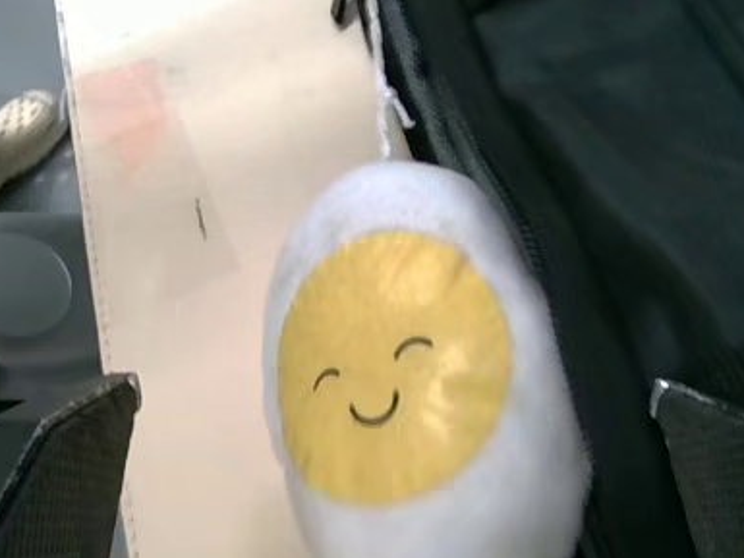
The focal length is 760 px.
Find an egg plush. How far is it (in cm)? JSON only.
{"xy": [431, 450], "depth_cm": 10.0}
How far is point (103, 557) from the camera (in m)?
0.090
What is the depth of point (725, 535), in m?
0.084
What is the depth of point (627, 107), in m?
0.133
